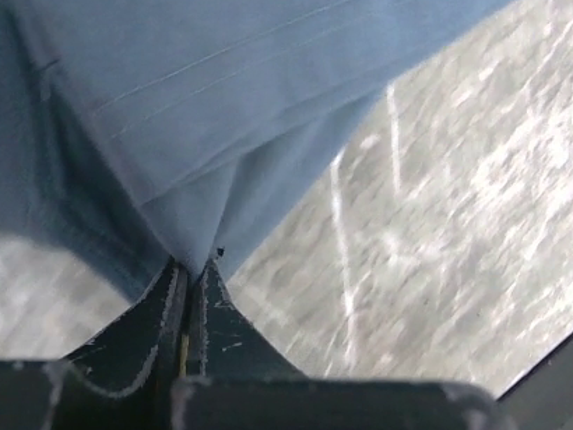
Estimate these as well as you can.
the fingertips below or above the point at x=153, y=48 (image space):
below
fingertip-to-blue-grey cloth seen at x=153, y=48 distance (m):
0.061
